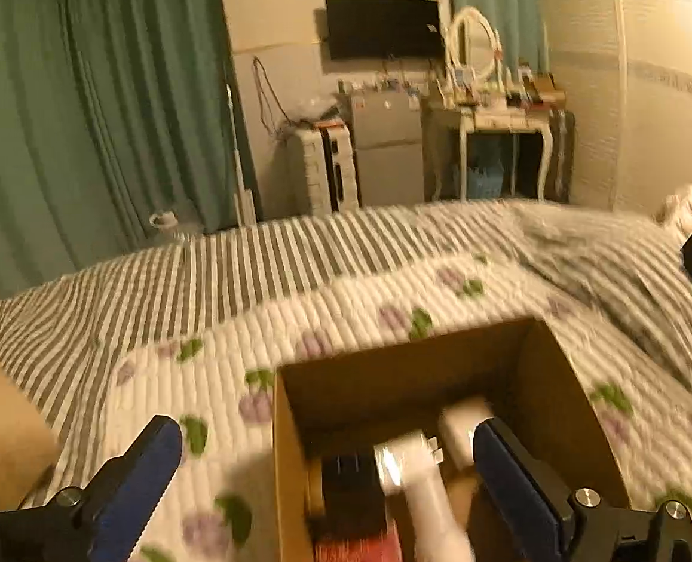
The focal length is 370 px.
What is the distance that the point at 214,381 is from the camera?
375mm

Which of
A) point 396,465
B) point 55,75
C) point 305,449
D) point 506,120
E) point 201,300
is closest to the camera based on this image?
point 396,465

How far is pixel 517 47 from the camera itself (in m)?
2.050

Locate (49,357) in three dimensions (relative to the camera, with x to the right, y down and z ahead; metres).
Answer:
(-0.383, 0.089, 0.354)

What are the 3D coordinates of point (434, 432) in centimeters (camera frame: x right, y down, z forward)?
(8.3, 13.8, 31.2)

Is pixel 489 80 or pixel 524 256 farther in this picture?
pixel 489 80

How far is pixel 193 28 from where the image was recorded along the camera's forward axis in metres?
1.661

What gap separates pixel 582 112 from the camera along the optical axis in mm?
2001

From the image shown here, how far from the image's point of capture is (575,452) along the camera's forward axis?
0.217 meters

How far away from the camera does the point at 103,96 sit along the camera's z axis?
1.659 meters

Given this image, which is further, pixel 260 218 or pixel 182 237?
pixel 260 218

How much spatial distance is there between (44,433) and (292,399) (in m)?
0.209

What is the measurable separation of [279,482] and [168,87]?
2.284 meters

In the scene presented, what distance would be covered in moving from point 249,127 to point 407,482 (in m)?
2.187

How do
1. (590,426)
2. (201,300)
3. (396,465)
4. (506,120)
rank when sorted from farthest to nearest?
(506,120) → (201,300) → (396,465) → (590,426)

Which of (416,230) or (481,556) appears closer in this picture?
(481,556)

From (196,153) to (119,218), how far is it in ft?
2.121

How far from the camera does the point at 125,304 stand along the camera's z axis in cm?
47.2

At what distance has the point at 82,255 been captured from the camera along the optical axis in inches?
56.55

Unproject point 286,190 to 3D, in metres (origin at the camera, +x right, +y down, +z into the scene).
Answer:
(-0.371, -0.581, 2.272)

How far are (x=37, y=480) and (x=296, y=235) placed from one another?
49.7cm

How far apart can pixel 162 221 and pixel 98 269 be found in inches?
43.02

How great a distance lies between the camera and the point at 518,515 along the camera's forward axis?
7.3cm
